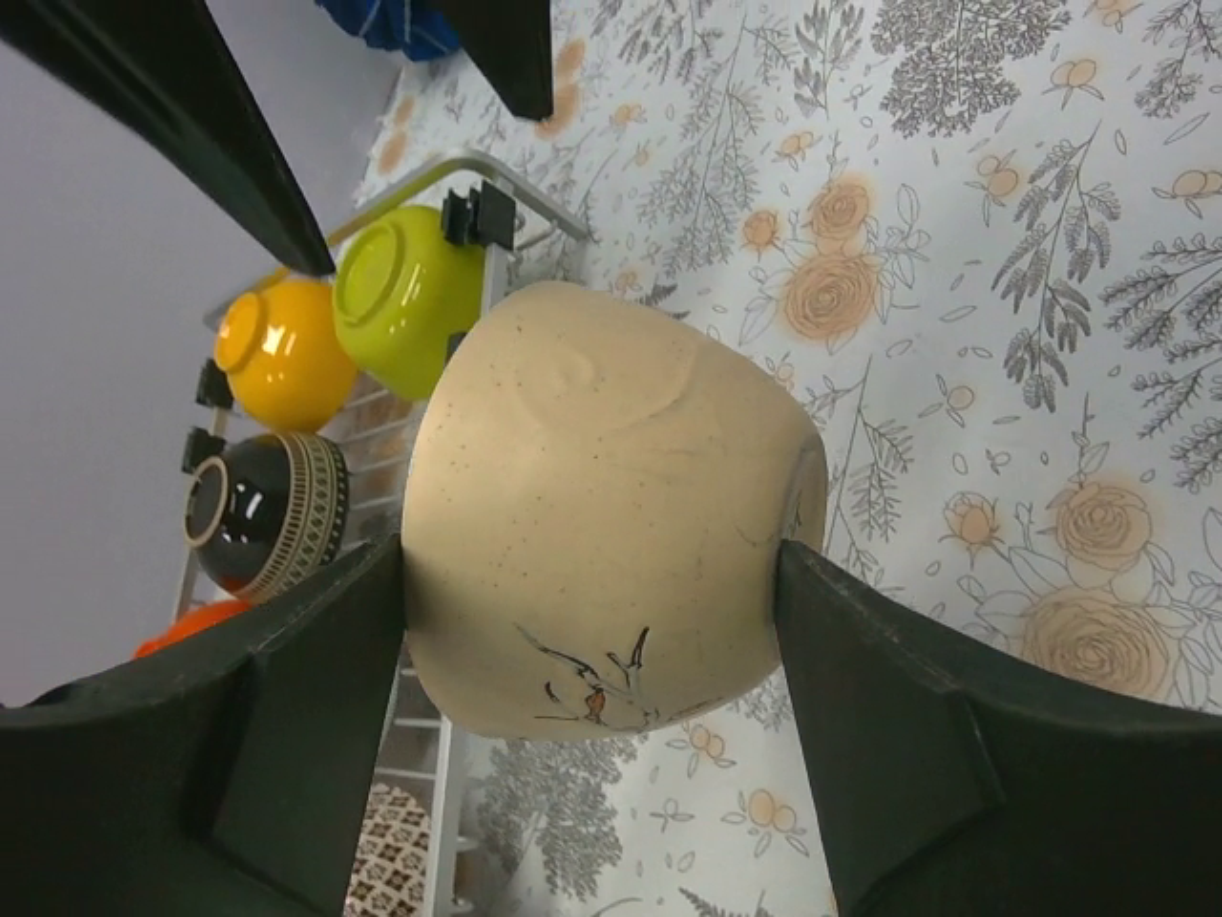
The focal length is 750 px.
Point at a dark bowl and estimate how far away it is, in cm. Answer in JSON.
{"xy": [264, 520], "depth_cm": 41.6}
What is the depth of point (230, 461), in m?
0.429
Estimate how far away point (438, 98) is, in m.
0.606
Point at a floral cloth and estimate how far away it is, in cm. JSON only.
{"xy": [940, 209], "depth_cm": 30.5}
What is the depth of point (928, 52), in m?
0.328
